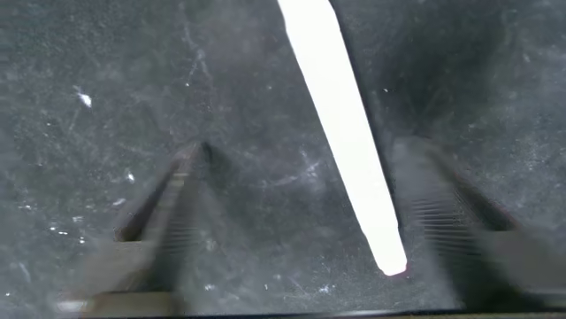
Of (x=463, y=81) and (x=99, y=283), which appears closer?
(x=99, y=283)

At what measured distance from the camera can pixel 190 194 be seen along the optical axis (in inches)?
4.00

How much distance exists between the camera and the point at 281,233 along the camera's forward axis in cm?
13.9

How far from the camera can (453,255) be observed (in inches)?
3.41

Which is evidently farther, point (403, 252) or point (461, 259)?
point (403, 252)

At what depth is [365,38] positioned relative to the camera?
0.335 ft

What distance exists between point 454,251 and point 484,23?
0.080 meters

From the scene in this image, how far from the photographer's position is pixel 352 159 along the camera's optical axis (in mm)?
121

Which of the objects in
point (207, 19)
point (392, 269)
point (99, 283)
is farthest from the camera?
point (392, 269)

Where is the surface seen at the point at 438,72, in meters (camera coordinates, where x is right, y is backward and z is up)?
(0.061, -0.108, 0.033)

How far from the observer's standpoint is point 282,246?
0.143 m

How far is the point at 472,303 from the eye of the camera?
0.077 m

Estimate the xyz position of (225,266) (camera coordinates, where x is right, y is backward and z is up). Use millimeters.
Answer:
(-27, -148, -56)

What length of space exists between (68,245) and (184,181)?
3.57 inches

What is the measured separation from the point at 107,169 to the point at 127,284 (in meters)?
0.072

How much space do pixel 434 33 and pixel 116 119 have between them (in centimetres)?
12.5

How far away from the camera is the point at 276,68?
0.106 meters

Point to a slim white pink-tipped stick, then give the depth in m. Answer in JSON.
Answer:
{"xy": [345, 132], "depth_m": 0.116}
